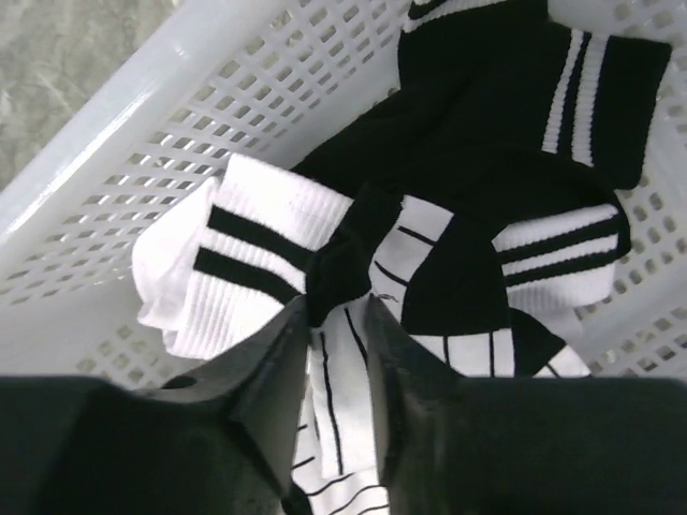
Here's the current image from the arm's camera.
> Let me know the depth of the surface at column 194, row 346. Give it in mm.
I'd say 186 mm.
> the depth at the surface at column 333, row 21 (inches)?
Roughly 6 in.
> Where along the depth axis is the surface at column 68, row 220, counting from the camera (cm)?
I'd estimate 14 cm.
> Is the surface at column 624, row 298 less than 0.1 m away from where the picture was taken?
nope
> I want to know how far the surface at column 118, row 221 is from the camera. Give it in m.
Roughly 0.17 m from the viewpoint.
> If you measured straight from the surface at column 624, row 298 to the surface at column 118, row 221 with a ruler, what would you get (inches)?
The distance is about 10 in.
